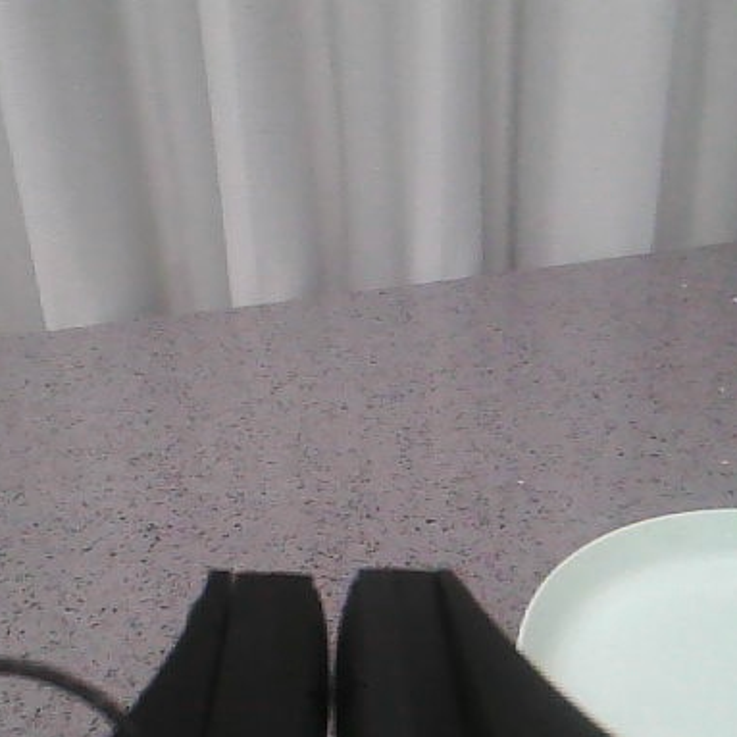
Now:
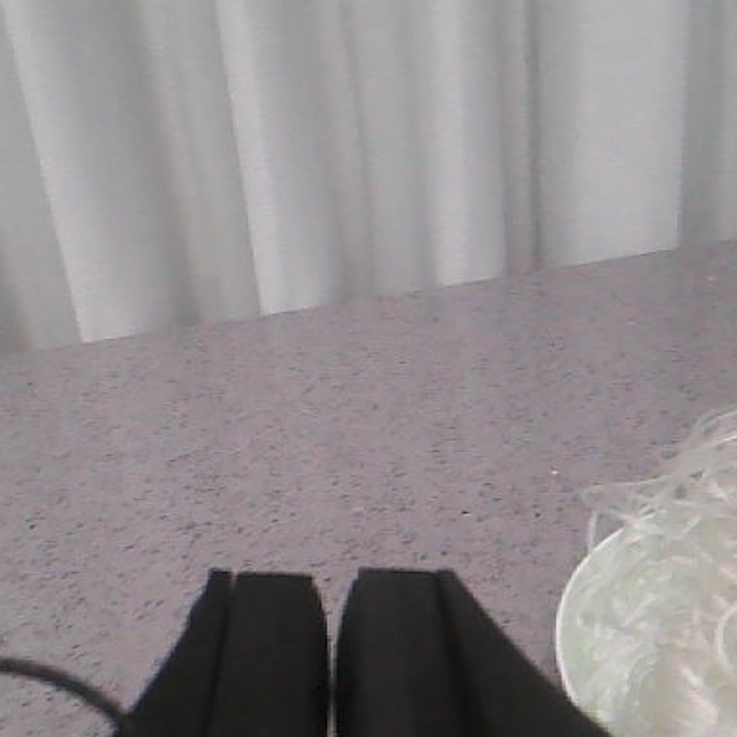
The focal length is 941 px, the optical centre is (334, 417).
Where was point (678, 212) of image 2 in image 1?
[653, 217]
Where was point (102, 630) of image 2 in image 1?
[55, 637]
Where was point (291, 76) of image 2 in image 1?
[267, 65]
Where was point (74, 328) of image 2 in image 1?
[38, 315]
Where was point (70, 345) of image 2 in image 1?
[34, 333]
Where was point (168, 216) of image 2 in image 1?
[137, 204]
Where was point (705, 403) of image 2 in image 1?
[673, 414]
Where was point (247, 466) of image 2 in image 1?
[210, 467]
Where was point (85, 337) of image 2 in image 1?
[50, 325]
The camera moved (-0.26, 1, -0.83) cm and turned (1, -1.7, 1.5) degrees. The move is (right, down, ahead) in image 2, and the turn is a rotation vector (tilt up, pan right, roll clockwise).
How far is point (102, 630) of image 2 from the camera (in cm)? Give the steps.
Same point in image 1: (55, 637)
Lens distortion: small
With the camera's turn undone = (55, 637) rotated by (-1, 1.7, -1.5) degrees = (90, 659)
Parallax in y = 659 − 630 = 29 px
Pixels from centre = 659 − 417 = 242 px
Depth = (focal length × move down − pixels from centre × move ahead) ÷ parallax = (941 × 1 − 242 × (-0.83)) ÷ 29 = (941 − (-200.86)) ÷ 29 = 1141.86 ÷ 29 = 39.4 cm
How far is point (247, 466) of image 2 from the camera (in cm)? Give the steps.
Same point in image 1: (210, 467)
Lens distortion: small
With the camera's turn undone = (210, 467) rotated by (-1, 1.7, -1.5) degrees = (240, 486)
Parallax in y = 486 − 466 = 20 px
Pixels from centre = 486 − 417 = 69 px
Depth = (focal length × move down − pixels from centre × move ahead) ÷ parallax = (941 × 1 − 69 × (-0.83)) ÷ 20 = (941 − (-57.27)) ÷ 20 = 998.27 ÷ 20 = 49.9 cm
